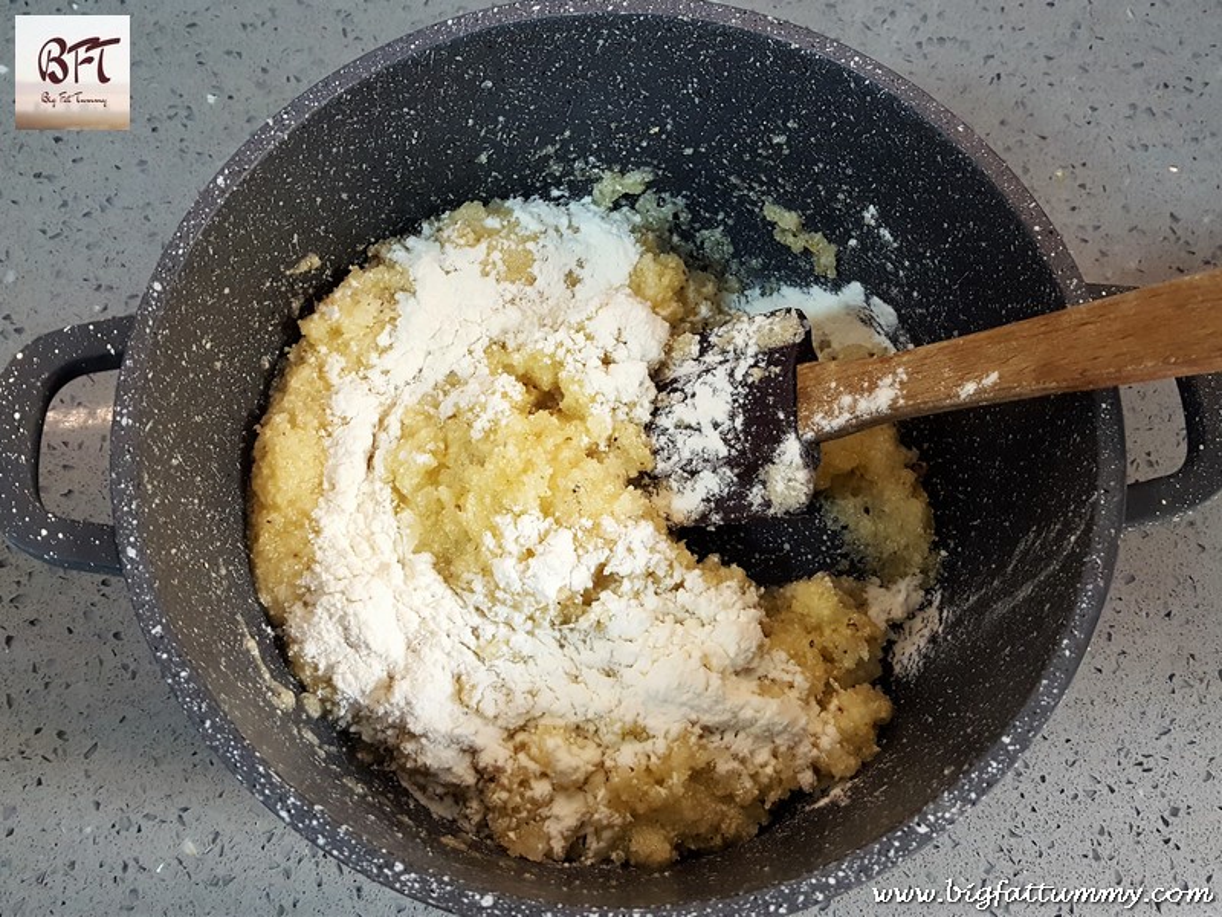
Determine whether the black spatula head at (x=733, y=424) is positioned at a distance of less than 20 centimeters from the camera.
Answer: No.
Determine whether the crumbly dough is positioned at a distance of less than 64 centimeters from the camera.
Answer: Yes.
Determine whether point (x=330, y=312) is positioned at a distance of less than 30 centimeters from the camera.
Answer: No.
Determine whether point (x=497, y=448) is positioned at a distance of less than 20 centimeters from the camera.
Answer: No.
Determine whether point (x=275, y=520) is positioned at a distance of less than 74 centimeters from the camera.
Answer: Yes.
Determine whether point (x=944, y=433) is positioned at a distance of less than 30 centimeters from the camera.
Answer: No.
